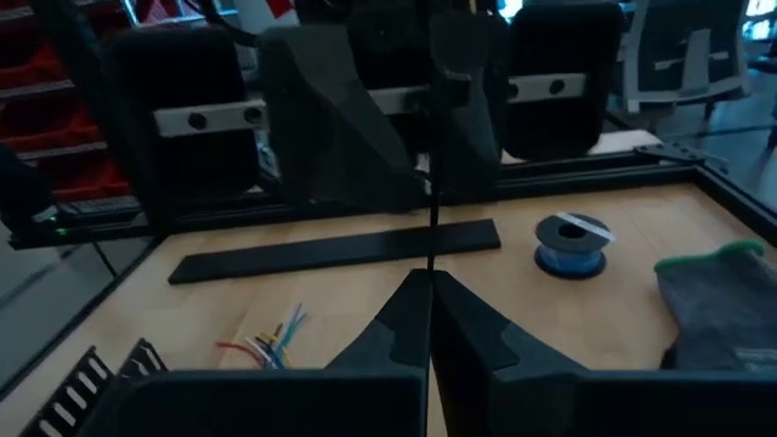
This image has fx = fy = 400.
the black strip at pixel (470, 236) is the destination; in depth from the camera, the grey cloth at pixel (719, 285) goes farther
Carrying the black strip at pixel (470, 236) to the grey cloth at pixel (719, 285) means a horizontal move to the right in the frame.
